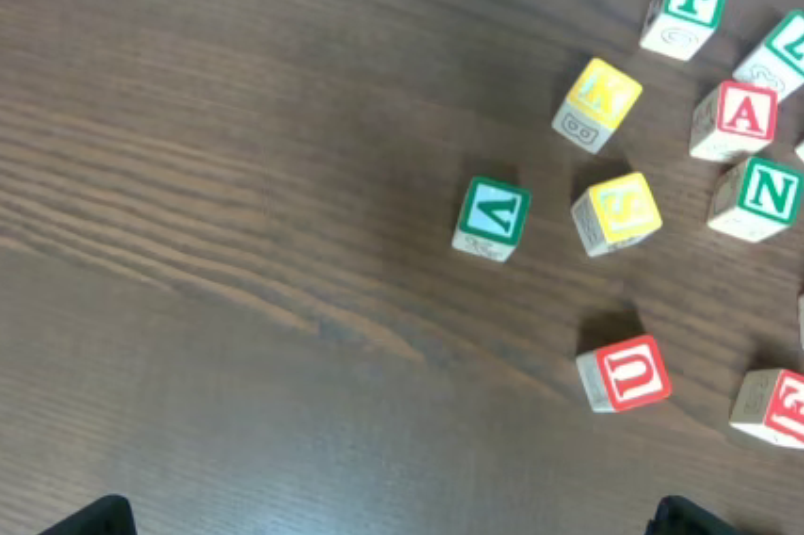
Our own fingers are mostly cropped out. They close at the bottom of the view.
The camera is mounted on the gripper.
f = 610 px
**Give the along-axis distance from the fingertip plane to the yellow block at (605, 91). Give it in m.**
In the pointing direction, the distance still to close between the jaws and the yellow block at (605, 91) is 0.258 metres.

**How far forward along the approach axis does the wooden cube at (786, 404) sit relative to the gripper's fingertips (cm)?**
Ignoring sideways offset, the wooden cube at (786, 404) is ahead of the fingertips along the gripper's pointing direction by 16.9 centimetres.

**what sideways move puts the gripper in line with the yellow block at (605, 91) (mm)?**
The side offset from the fingertips to the yellow block at (605, 91) works out to 111 millimetres to the right.

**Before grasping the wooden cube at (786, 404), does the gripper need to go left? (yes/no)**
no

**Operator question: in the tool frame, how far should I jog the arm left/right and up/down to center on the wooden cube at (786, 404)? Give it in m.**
To line the gripper up with the wooden cube at (786, 404) in its own frame, it should move 0.189 metres to the right and 0.091 metres down.

